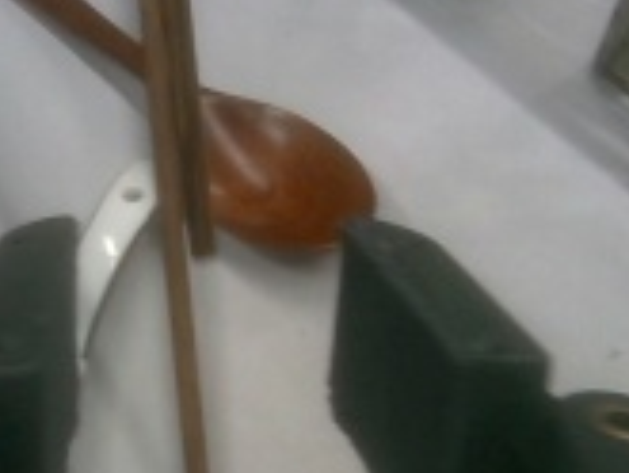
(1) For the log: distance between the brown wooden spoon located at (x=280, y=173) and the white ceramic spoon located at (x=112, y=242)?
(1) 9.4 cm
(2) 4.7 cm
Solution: (2)
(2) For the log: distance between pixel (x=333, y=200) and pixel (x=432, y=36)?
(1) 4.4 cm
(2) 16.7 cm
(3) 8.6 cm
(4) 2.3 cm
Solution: (3)
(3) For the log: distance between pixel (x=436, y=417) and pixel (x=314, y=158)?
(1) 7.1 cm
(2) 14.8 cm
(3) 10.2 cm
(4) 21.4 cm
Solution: (2)
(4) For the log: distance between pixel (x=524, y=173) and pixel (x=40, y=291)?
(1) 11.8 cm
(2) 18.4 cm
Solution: (2)
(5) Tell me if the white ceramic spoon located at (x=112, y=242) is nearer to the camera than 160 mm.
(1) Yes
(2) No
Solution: (2)
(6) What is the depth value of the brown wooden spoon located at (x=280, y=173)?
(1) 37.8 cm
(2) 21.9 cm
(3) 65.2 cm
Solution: (2)
